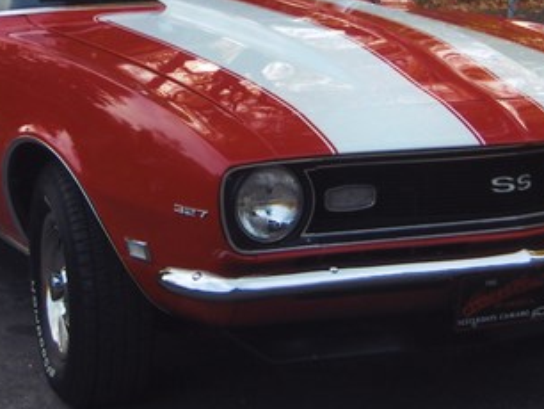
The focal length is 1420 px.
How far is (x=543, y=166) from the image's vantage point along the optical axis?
4.03 meters

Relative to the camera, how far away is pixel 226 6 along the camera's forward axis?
4.96 meters

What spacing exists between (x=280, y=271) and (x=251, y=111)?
1.46ft

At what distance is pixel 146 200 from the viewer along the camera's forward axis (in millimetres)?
3809

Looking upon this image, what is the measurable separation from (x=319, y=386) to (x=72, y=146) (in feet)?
3.69

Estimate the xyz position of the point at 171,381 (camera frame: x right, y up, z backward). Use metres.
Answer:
(-0.32, -0.56, -4.53)

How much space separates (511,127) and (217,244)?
35.7 inches

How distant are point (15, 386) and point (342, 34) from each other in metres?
1.54

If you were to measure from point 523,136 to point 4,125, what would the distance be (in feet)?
5.50

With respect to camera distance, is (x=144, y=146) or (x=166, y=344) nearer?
(x=144, y=146)

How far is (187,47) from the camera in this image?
4407 mm

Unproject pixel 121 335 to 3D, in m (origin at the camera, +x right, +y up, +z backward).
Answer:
(-0.43, -0.37, -4.09)

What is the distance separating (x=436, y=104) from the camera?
13.1 feet

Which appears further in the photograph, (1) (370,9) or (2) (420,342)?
(1) (370,9)

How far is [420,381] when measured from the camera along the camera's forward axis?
15.0 ft

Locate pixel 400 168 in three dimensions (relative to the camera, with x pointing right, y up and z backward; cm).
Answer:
(35, 10, -383)

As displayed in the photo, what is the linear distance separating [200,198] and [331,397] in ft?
3.47

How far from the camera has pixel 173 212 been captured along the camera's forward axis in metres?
3.73

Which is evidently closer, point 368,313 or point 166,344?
point 368,313

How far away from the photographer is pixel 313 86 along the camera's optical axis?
4.06 metres

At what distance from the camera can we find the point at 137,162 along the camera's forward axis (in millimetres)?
3853
